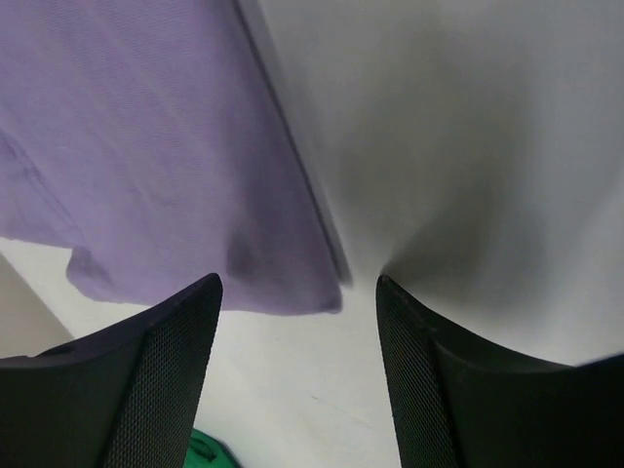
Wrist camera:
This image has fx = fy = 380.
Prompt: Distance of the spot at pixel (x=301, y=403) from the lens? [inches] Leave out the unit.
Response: 9.9

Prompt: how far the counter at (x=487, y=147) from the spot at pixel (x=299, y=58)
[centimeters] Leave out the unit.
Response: 5.9

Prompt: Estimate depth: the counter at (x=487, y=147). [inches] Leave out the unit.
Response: 4.0

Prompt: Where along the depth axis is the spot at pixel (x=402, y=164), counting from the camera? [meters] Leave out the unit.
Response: 0.117

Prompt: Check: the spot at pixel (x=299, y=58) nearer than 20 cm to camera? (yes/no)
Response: Yes.

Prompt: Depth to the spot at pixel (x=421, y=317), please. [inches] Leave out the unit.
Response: 3.9

